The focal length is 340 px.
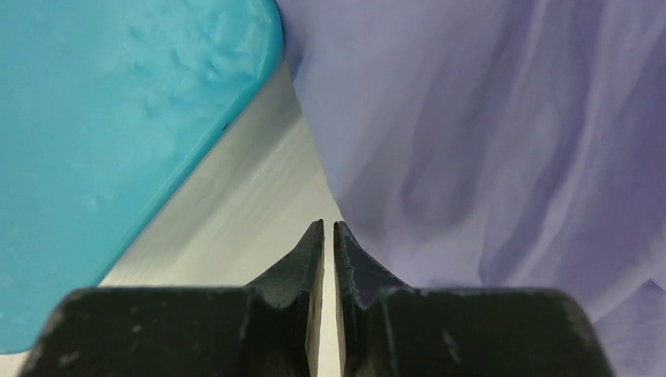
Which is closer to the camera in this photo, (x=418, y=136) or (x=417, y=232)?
(x=418, y=136)

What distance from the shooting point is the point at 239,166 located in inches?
7.46

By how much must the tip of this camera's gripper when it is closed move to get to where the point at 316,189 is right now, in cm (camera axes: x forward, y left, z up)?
(4.9, 0.7, 1.7)

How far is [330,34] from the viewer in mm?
133

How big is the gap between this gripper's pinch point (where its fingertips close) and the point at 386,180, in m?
0.03

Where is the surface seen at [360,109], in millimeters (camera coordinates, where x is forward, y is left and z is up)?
(140, -12, 33)

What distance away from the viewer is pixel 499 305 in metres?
0.03

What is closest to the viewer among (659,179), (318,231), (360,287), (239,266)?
(360,287)

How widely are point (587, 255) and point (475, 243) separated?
0.183 ft

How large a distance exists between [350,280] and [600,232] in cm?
15.1

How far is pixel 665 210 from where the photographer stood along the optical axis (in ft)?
0.50

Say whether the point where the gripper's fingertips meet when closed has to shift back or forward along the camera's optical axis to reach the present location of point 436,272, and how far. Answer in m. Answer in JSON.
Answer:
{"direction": "forward", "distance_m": 0.030}

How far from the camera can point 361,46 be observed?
5.19 inches

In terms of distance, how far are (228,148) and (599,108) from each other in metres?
0.18

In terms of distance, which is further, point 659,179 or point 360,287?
point 659,179

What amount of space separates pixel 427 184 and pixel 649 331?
0.16 metres

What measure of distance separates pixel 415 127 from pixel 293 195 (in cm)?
8.5

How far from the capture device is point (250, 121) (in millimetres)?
182

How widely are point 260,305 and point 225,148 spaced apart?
16.3 centimetres

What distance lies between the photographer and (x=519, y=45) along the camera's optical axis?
0.14m

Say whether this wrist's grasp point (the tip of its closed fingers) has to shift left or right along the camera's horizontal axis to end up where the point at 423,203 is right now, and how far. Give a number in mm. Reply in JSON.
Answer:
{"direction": "right", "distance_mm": 45}

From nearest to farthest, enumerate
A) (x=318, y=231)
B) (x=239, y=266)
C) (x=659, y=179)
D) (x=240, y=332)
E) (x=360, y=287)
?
(x=240, y=332), (x=360, y=287), (x=318, y=231), (x=659, y=179), (x=239, y=266)

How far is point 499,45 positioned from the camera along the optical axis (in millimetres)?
135

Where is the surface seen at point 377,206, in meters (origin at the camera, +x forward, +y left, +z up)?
(0.160, -0.022, -0.008)

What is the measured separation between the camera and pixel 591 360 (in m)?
0.03

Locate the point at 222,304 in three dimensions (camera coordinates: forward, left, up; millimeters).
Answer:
(34, 11, -11)

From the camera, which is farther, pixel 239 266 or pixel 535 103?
pixel 239 266
